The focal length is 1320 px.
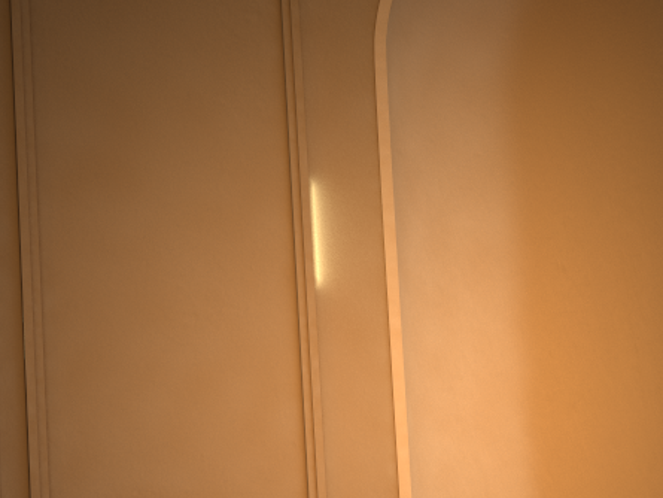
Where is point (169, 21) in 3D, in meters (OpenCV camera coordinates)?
(-0.40, -0.55, 3.42)

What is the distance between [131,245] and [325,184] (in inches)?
20.0

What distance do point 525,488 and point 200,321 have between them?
1.08 meters

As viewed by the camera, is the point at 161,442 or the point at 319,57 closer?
the point at 161,442

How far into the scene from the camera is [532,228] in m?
3.84

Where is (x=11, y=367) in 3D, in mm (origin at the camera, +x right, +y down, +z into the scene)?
(-743, 278, 3122)

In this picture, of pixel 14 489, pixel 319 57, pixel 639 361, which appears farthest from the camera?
pixel 639 361

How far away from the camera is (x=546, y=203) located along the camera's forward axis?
3856 millimetres

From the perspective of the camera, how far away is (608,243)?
379 centimetres

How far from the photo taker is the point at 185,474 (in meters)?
3.17

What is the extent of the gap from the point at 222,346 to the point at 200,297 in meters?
0.13

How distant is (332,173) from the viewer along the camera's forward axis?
3401mm

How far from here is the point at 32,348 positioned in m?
3.12

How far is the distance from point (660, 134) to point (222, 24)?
49.4 inches

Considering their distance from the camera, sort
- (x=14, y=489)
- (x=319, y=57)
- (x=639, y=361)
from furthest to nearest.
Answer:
(x=639, y=361) → (x=319, y=57) → (x=14, y=489)

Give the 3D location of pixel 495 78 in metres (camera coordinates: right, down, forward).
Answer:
(0.48, -0.49, 3.91)

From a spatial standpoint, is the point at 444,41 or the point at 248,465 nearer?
the point at 248,465

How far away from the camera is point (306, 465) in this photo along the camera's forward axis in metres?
3.23

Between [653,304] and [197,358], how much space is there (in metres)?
1.32

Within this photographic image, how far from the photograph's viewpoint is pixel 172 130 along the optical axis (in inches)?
132

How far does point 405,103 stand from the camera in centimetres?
368

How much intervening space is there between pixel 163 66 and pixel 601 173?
4.23 feet

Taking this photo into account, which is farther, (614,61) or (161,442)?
(614,61)
